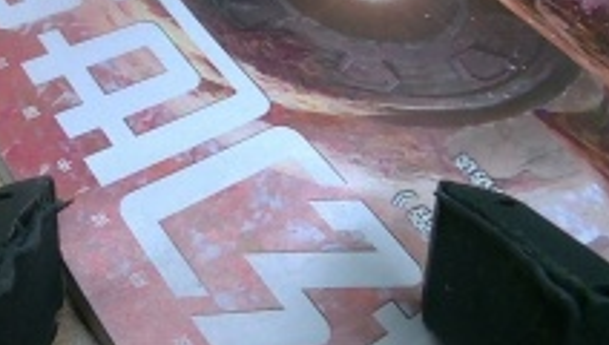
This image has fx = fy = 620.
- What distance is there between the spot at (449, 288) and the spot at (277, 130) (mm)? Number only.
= 44
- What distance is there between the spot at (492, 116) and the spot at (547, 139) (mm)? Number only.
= 11
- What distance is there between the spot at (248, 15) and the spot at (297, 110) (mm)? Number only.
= 32
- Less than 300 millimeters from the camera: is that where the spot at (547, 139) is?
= Yes.
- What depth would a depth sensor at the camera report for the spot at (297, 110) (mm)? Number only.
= 125
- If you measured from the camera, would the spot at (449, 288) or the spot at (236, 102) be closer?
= spot at (449, 288)
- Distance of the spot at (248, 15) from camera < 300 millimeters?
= Yes.
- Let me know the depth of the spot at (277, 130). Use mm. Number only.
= 119
